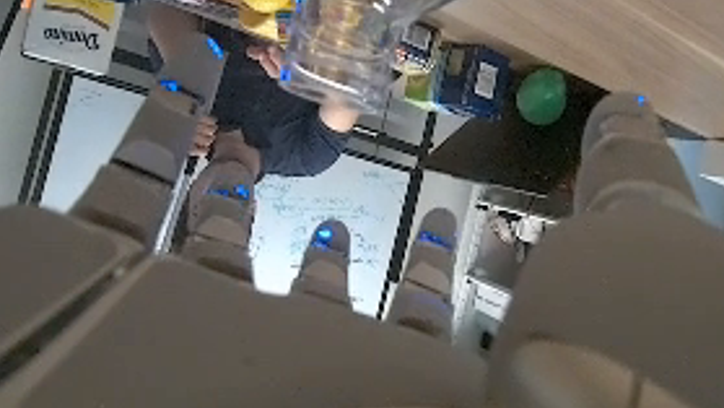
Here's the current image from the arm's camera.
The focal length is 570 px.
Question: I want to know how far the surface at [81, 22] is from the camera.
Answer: 75.4 cm

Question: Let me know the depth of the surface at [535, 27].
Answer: 47.1 cm

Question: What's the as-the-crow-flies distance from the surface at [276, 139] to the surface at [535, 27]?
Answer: 108.2 cm

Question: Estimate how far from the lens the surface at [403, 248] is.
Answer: 218.2 cm

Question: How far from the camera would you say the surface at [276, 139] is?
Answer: 149.2 cm

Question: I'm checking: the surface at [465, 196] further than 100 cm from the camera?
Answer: Yes

